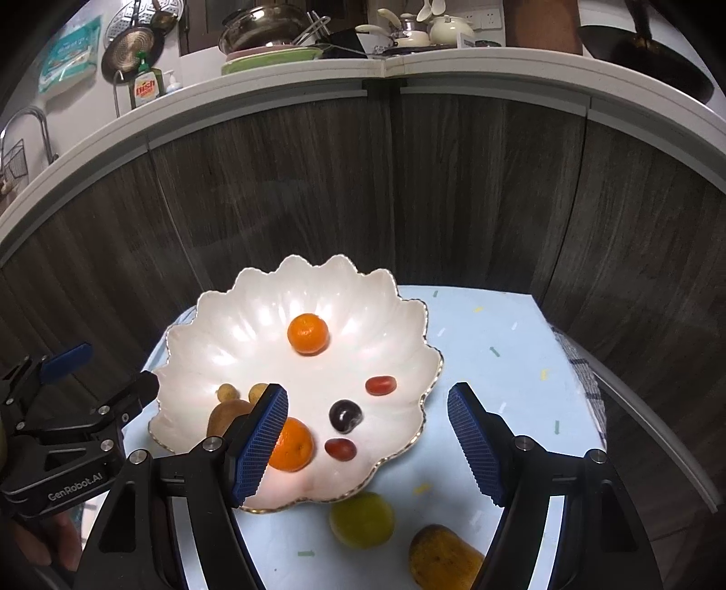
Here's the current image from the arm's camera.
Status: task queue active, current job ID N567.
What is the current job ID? N567
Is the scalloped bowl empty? No, it holds fruit.
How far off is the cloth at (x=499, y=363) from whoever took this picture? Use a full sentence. The cloth at (x=499, y=363) has a depth from the camera of 11.0 in.
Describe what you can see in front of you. A white scalloped bowl with a gold-coloured rim holds two orange citrus fruits and several smaller fruits, including a dark one and two red ones. A green fruit and a yellowish one lie outside the bowl, near the black gripper with blue pads. Behind them are dark wood-grain cabinets under a pale counter with pans and other kitchen items on it.
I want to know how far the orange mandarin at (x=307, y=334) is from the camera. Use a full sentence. The image puts the orange mandarin at (x=307, y=334) at a depth of 11.3 in.
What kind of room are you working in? You are working in a kitchen.
